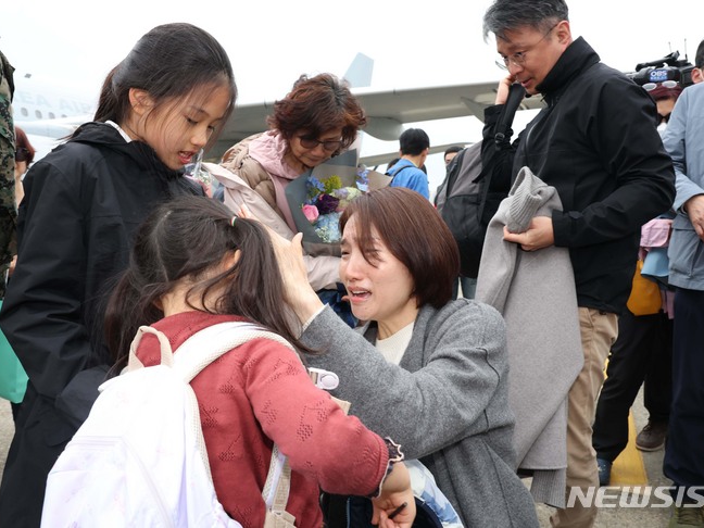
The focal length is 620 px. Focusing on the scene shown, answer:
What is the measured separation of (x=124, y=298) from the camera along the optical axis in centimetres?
136

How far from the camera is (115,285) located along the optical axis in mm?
1450

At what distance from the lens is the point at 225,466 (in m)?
1.11

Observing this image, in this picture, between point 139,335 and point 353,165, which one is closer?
point 139,335

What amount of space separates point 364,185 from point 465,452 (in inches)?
55.1

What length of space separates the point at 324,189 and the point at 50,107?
12822 millimetres

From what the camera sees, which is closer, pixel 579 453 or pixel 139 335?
pixel 139 335

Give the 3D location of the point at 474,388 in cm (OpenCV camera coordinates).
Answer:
(31, 32, 159)

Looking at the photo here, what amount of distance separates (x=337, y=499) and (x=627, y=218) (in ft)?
4.34

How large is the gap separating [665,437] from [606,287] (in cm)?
199

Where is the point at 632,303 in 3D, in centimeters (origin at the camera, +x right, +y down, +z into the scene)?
(152, 21, 340)

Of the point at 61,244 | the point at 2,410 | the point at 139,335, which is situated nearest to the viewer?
the point at 139,335

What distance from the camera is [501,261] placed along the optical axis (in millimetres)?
2164

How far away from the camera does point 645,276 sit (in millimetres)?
3321

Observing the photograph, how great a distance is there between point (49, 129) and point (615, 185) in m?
11.0

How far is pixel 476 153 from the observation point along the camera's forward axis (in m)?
2.72

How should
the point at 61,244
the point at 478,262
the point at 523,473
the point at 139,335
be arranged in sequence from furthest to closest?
the point at 478,262, the point at 523,473, the point at 61,244, the point at 139,335

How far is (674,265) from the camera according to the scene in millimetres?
2816

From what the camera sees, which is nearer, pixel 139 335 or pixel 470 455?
pixel 139 335

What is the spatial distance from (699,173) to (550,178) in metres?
0.99

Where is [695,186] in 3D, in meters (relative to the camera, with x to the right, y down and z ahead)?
(1.49, -0.34, 2.73)

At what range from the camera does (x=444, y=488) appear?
1657 millimetres

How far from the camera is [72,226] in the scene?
1.45 meters
